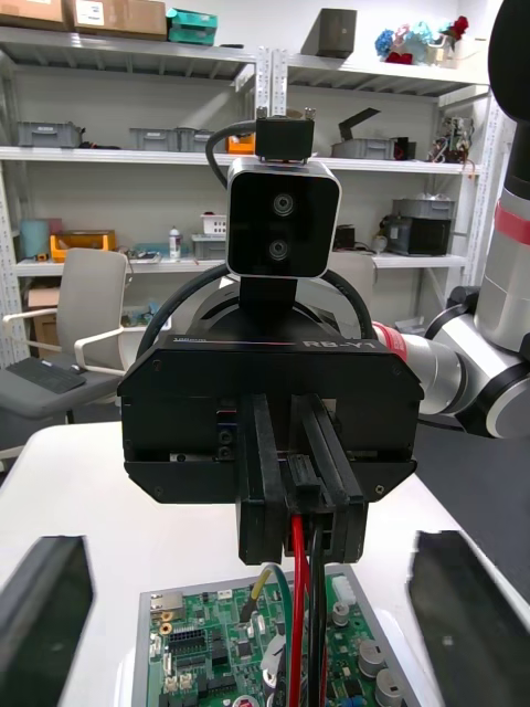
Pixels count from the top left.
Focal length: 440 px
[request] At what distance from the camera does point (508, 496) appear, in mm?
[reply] 1828
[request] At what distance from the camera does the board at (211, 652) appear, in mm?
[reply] 319
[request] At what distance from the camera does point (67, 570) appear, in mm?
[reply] 99
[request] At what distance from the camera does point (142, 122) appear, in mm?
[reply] 2457
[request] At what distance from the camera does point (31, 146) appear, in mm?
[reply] 2119
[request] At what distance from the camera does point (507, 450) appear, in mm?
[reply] 2180
